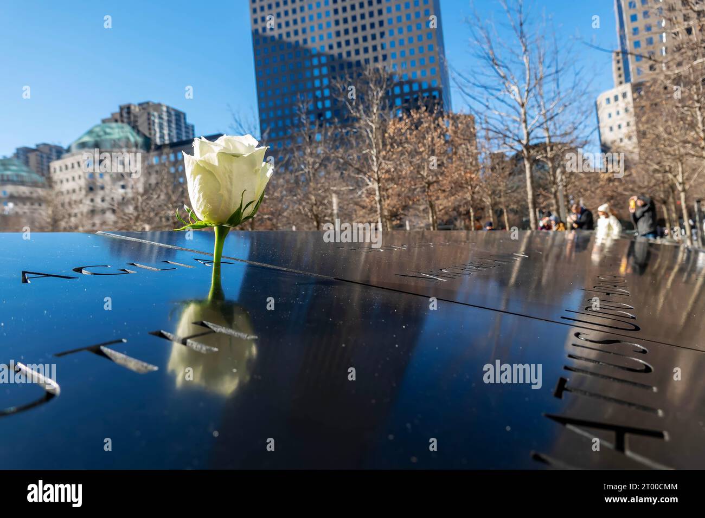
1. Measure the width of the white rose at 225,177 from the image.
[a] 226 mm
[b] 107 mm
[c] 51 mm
[c]
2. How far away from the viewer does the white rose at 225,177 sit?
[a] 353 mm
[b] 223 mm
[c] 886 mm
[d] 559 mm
[a]
